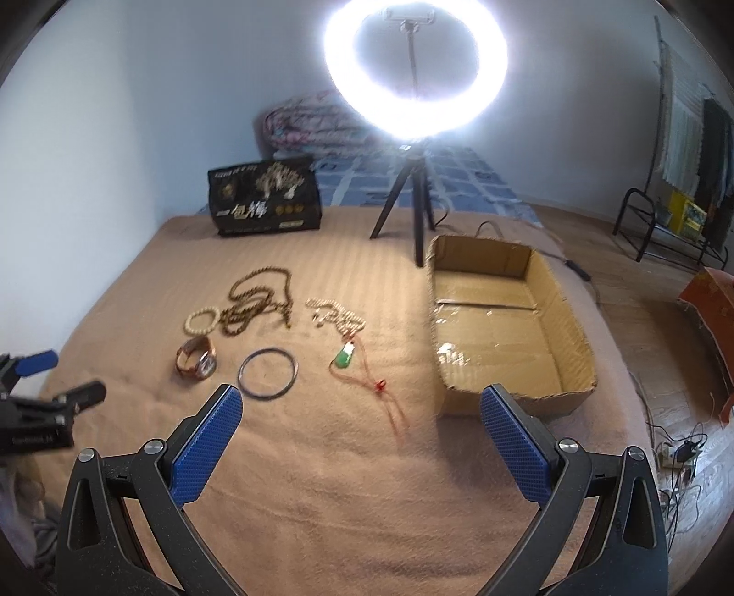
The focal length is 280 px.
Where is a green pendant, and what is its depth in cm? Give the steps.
Location: (342, 359)
Endpoints: (337, 367), (354, 344)
Span in the image = sqrt((354 - 337)**2 + (367 - 344)**2) = 29 px
Physical span ~ 3.4 cm
Depth = focal length * physical span / span in the image = 280 * 3.4 / 29 = 32.8 cm
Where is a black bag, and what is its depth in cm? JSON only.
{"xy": [258, 197], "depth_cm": 51.7}
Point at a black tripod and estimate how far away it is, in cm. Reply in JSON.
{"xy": [414, 168], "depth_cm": 41.1}
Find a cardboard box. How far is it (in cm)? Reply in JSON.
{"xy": [503, 321], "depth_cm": 34.2}
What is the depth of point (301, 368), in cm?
31.1
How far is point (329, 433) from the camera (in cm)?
25.3
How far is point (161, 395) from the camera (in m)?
0.28
